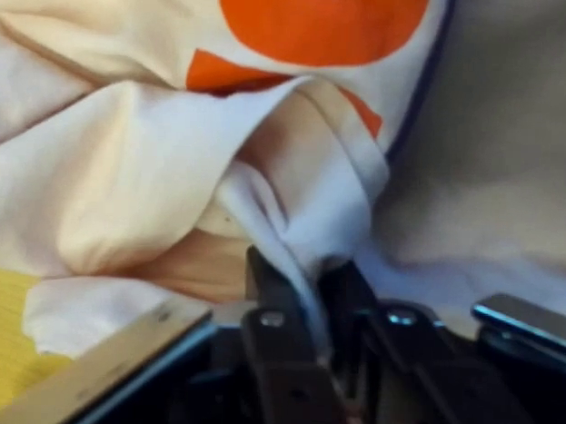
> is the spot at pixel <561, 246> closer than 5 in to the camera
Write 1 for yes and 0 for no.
0
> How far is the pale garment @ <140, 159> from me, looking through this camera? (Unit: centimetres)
17.0 cm.
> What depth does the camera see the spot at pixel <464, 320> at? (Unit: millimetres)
208 mm.
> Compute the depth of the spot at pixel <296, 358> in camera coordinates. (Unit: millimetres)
116 mm.
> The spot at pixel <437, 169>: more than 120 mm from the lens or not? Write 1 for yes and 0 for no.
1
